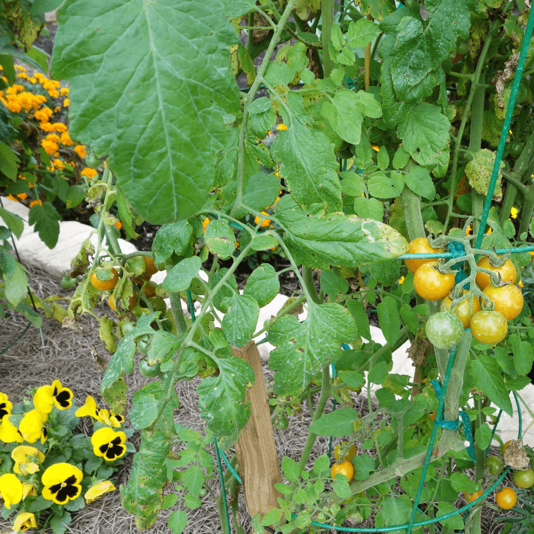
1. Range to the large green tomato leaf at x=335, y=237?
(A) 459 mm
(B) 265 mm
(A)
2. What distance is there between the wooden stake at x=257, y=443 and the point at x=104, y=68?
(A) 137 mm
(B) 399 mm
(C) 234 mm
(B)
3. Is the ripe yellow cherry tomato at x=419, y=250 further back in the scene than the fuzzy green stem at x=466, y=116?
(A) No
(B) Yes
(A)
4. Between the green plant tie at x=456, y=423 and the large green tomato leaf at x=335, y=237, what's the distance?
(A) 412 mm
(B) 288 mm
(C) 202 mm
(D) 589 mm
(C)
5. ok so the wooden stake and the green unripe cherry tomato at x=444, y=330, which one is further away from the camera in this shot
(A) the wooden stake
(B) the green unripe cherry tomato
(A)
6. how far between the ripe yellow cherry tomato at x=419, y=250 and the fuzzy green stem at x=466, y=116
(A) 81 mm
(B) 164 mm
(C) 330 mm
(B)
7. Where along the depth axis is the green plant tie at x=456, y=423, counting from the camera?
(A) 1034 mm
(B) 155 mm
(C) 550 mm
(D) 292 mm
(C)
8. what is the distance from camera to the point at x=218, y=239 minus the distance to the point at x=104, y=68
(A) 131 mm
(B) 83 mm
(A)
